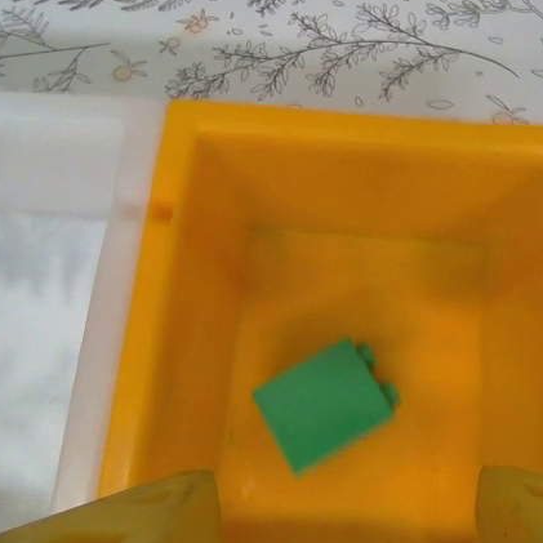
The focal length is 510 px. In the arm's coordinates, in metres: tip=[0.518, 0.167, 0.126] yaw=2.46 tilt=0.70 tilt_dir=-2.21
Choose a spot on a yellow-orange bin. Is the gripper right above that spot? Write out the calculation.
Yellow-orange bin: pixel (428, 241)
Spot straight below the gripper: (355, 462)
Error right in the image ≈ 0.032 m
Error up in the image ≈ 0.088 m
Image right, in the arm's axes = (cos(yaw), sin(yaw)) = (cos(2.46), sin(2.46)) = (-0.777, 0.630)
Image up, in the arm's axes = (-sin(yaw), cos(yaw)) = (-0.630, -0.777)
Move = error right × image right + error up × image up = 0.032 × (-0.777, 0.630) + 0.088 × (-0.630, -0.777) = (-0.080, -0.048) m
Goal = tip + move = (0.518, 0.167) + (-0.080, -0.048) = (0.438, 0.119) m
Length of the move = √((-0.080)² + (-0.048)²) = 0.093 m
Lined up (within 0.02 m)? 0.093 ≥ 0.02, so no
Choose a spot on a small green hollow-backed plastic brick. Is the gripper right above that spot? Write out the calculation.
Small green hollow-backed plastic brick: pixel (325, 403)
Spot straight below the gripper: (355, 462)
Error right in the image ≈ -0.009 m
Error up in the image ≈ 0.020 m
Image right, in the arm's axes = (cos(yaw), sin(yaw)) = (cos(2.46), sin(2.46)) = (-0.777, 0.630)
Image up, in the arm's axes = (-sin(yaw), cos(yaw)) = (-0.630, -0.777)
Move = error right × image right + error up × image up = -0.009 × (-0.777, 0.630) + 0.020 × (-0.630, -0.777) = (-0.006, -0.021) m
Goal = tip + move = (0.518, 0.167) + (-0.006, -0.021) = (0.512, 0.146) m
Length of the move = √((-0.006)² + (-0.021)²) = 0.022 m
Lined up (within 0.02 m)? 0.022 ≥ 0.02, so no
